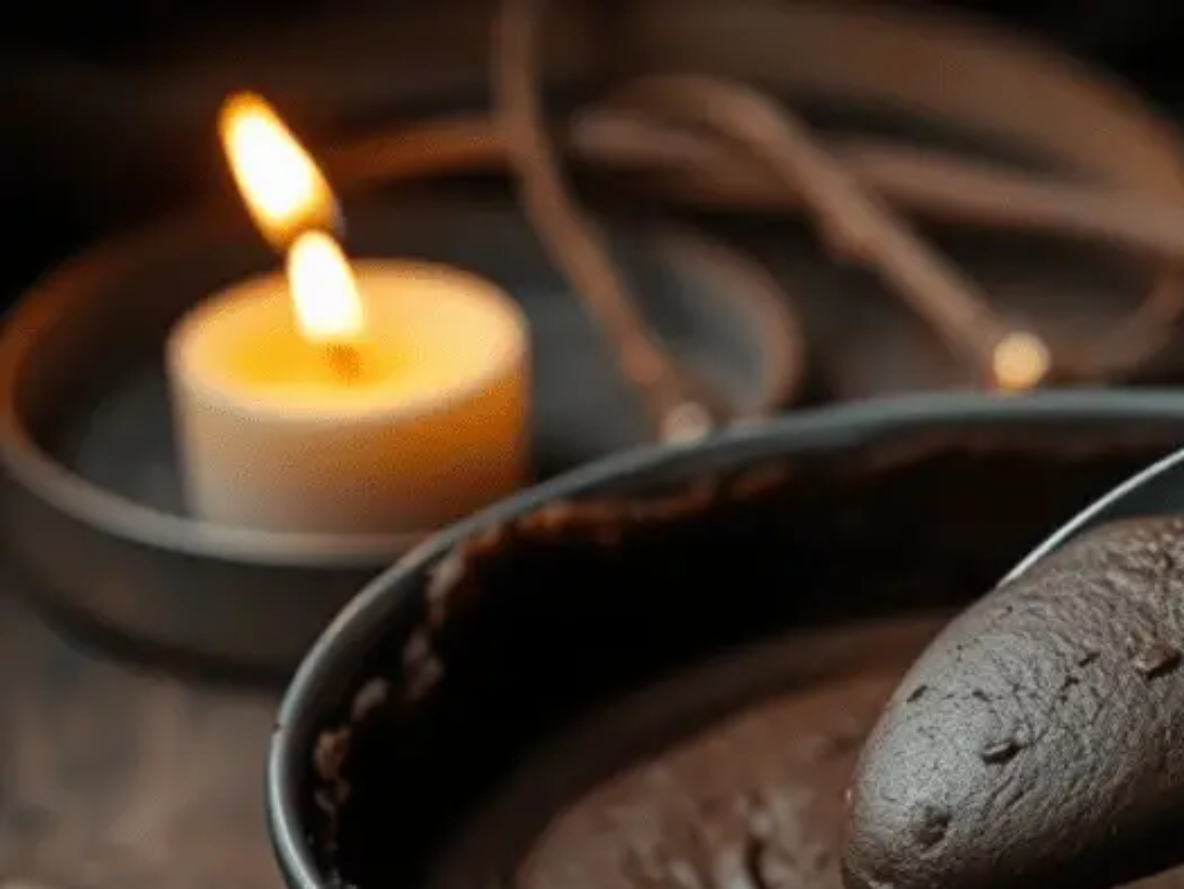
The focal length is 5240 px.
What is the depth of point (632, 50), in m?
0.771
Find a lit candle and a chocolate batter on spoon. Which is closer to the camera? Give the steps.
Lit candle: at (341, 371), depth: about 67.3 cm
Chocolate batter on spoon: at (1117, 716), depth: about 52.9 cm
Comparison: 52.9 < 67.3
Closer to the camera: chocolate batter on spoon
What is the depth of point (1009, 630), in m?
0.540
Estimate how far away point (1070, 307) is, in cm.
74.9
